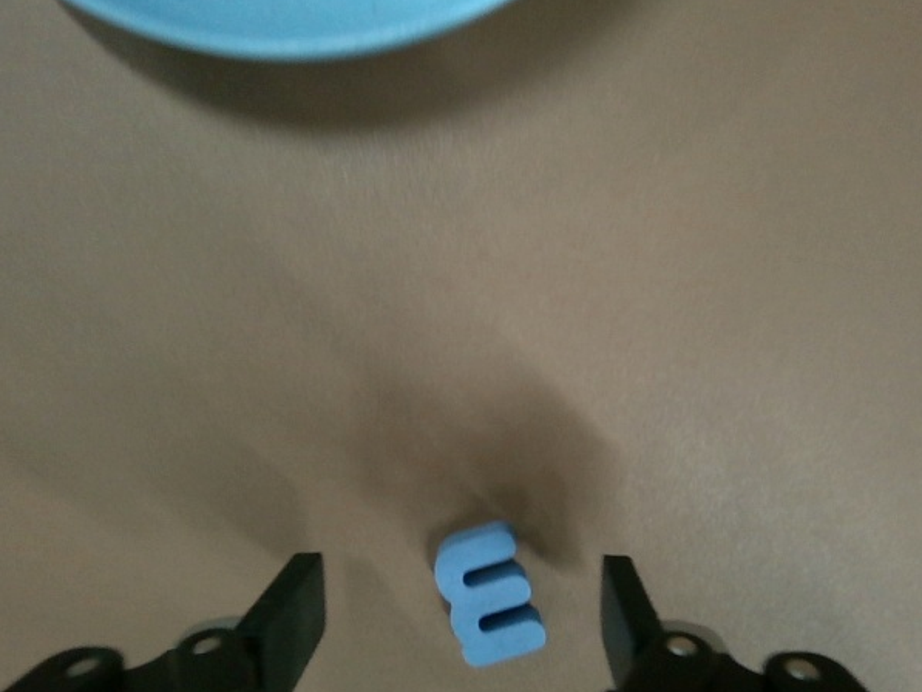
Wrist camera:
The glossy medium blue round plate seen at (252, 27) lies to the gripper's left.
